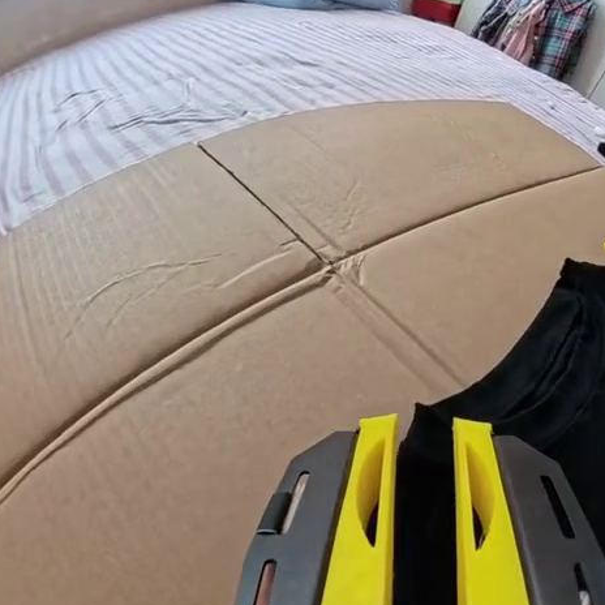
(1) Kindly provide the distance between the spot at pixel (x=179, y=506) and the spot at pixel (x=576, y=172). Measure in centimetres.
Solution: Roughly 71.0cm
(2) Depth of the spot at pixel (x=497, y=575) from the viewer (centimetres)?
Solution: Roughly 5.1cm
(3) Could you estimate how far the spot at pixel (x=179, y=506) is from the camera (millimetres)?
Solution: Roughly 182mm
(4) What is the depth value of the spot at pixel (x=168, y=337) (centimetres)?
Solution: Roughly 25.5cm
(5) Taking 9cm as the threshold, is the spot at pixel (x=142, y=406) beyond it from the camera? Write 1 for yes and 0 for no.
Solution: 1
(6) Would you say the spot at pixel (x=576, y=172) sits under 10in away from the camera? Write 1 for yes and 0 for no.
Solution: 0
